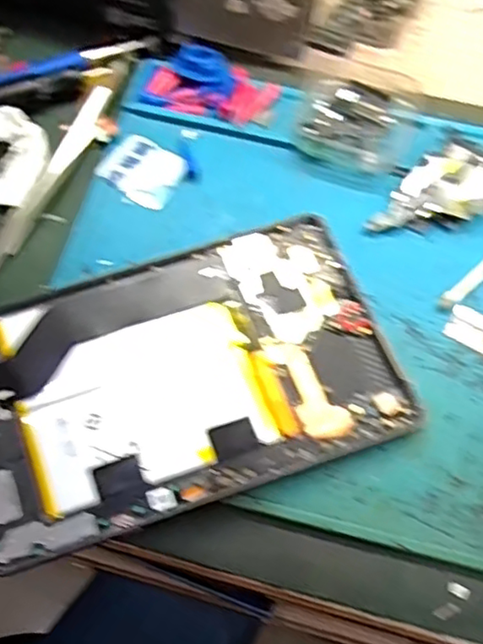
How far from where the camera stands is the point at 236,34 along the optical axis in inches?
16.36

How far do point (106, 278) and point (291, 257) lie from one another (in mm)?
96

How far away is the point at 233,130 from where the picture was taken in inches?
15.12

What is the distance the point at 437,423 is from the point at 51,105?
0.28m

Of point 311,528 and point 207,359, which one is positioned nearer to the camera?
point 311,528

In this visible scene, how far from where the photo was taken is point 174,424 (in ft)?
0.94

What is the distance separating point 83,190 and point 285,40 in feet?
0.50

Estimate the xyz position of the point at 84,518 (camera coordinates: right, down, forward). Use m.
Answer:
(-0.068, 0.086, 0.265)

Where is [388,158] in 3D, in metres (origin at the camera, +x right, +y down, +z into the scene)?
(0.080, -0.087, 0.378)

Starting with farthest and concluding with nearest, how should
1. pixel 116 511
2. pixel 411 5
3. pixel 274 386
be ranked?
pixel 411 5 > pixel 274 386 > pixel 116 511

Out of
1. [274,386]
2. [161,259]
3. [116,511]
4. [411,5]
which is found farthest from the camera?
[411,5]

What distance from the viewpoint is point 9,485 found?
0.894ft

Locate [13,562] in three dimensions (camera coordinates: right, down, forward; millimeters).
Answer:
(-96, 101, 253)

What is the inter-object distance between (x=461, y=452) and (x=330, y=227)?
134 millimetres

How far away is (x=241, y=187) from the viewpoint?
365mm

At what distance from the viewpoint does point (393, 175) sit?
1.239 ft

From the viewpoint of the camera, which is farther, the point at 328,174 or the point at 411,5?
the point at 411,5

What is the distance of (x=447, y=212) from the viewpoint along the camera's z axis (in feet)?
1.18

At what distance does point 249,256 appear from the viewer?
1.118 feet

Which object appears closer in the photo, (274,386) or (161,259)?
(274,386)

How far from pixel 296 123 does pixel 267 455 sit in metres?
0.20

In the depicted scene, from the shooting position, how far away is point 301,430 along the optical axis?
293mm

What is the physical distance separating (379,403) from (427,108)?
0.619 feet
